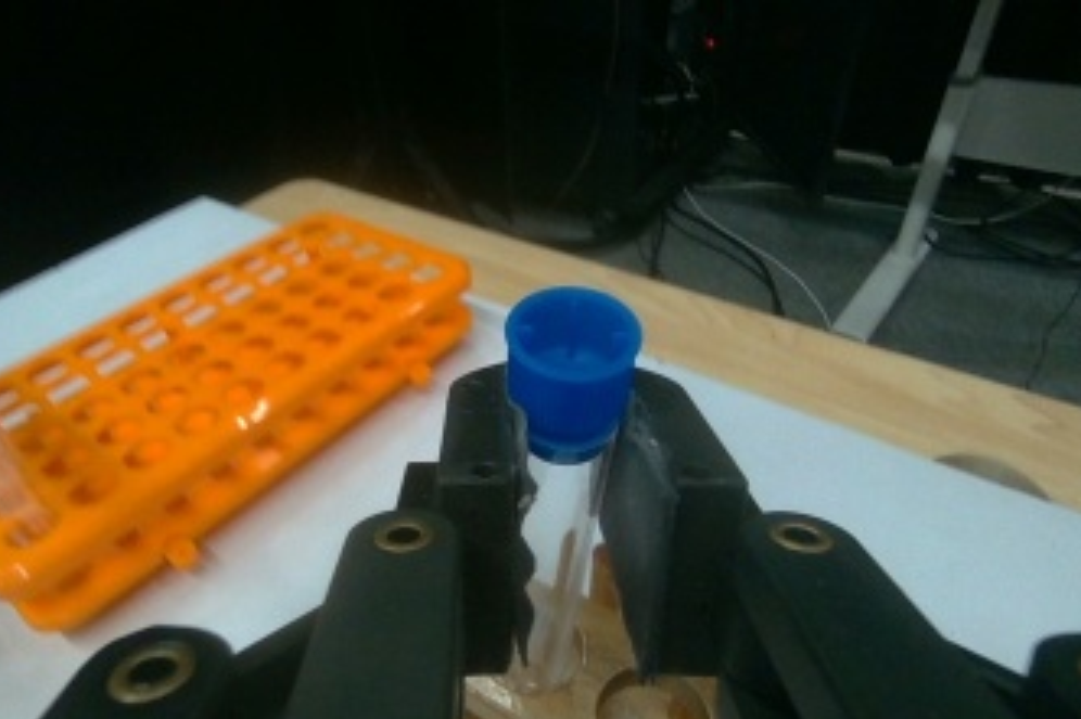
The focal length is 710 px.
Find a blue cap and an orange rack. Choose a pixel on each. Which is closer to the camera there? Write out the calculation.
Blue cap: pixel (571, 326), depth ≈ 8.1 cm
Orange rack: pixel (164, 414), depth ≈ 28.6 cm
Compare the depths: 8.1 < 28.6
Answer: blue cap
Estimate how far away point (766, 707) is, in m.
0.072
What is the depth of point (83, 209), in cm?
110.1
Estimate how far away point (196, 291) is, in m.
0.358
